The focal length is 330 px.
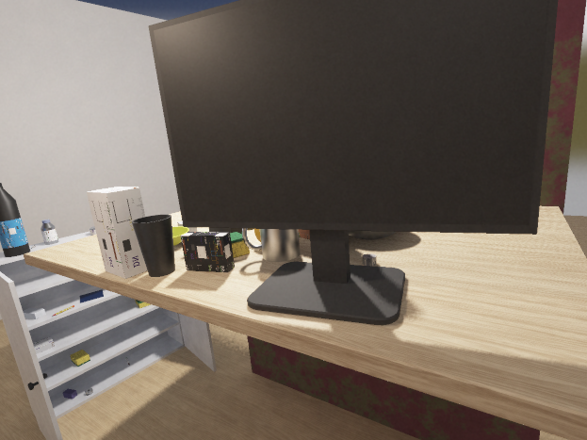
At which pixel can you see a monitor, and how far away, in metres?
(357, 126), 0.433 metres

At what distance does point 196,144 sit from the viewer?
533mm

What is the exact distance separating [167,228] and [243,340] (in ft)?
5.261

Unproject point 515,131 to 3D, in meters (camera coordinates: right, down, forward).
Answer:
(0.252, -0.100, 0.370)

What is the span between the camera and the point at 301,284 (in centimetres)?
52.1

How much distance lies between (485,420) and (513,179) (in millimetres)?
1121

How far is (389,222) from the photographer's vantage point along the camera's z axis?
17.68 inches

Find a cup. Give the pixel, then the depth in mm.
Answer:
[156, 243], 614 mm

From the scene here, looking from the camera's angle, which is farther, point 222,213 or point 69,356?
point 69,356

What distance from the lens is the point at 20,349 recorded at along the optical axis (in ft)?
4.213

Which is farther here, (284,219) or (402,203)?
(284,219)

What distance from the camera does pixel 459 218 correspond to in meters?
0.415

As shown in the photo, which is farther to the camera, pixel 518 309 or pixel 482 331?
pixel 518 309

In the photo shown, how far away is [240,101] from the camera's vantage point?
48.6 centimetres

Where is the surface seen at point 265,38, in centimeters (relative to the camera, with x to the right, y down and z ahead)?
(-3.9, -24.9, 44.9)

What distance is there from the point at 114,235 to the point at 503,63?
65.8 cm

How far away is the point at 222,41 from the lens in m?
0.473

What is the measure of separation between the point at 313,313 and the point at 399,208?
18.2cm

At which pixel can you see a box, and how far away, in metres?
(118, 229), 0.619 metres

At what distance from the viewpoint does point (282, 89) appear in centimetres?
45.8
